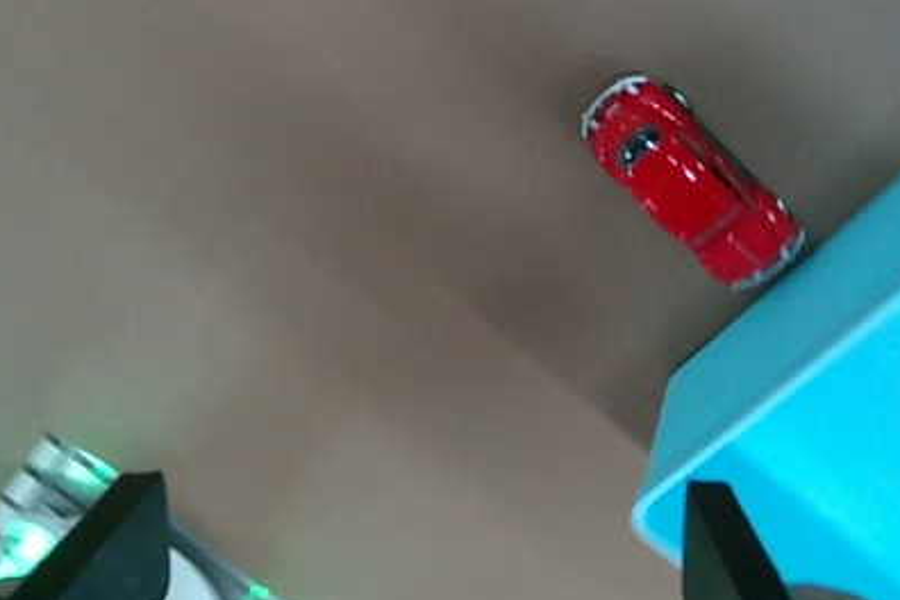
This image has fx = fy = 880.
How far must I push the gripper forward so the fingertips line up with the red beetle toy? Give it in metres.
0.227 meters.

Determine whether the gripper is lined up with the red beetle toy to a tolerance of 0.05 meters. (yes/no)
No.

